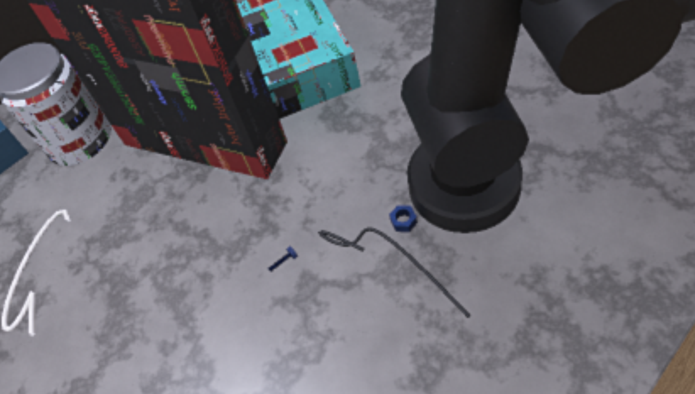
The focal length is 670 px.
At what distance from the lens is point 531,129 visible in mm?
770

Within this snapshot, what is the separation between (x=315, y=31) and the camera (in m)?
0.829

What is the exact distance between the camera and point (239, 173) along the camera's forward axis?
802mm

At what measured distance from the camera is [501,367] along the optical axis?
62.5cm

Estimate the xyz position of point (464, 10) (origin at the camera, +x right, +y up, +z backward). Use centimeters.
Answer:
(9.0, 14.3, -50.4)

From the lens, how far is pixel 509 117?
58.5 cm

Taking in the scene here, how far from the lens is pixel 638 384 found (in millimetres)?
598

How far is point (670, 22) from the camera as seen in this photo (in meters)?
0.468

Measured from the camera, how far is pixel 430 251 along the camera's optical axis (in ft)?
2.306

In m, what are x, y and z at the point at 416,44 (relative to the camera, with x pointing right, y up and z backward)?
(0.093, 0.203, -0.877)

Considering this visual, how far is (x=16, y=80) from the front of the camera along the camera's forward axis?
750mm
